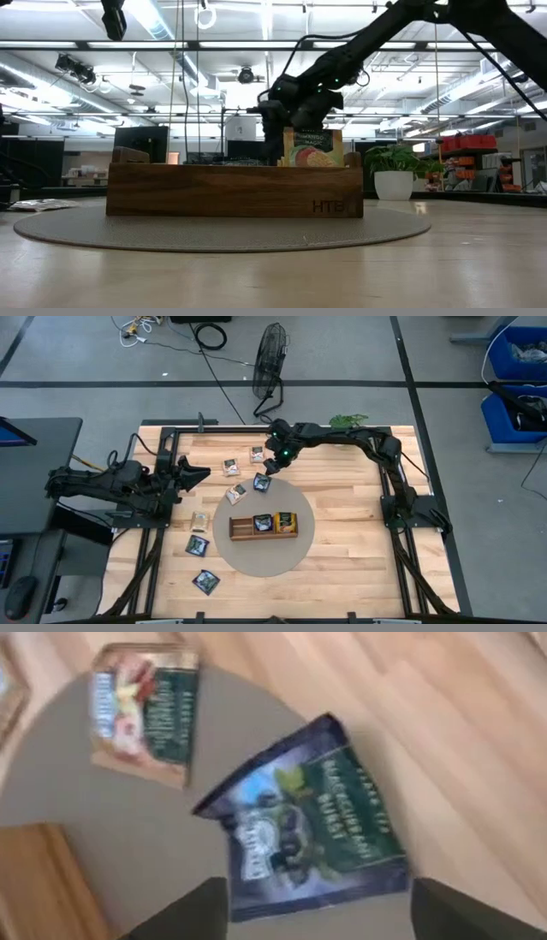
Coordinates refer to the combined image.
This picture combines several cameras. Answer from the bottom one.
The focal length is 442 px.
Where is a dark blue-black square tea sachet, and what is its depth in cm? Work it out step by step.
Position in the image: (308, 822)
Edge pixels: (268, 746), (324, 905)
Size in the image = √((324 − 268)² + (905 − 746)²) = 169 px
Real size ≈ 6.3 cm
Depth = focal length × real size / size in the image = 442 × 6.3 / 169 = 16.5 cm
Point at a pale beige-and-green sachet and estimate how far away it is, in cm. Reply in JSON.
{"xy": [145, 713], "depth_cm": 21.4}
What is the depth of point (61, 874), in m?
0.26
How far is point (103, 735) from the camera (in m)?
0.23
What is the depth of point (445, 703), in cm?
13.9
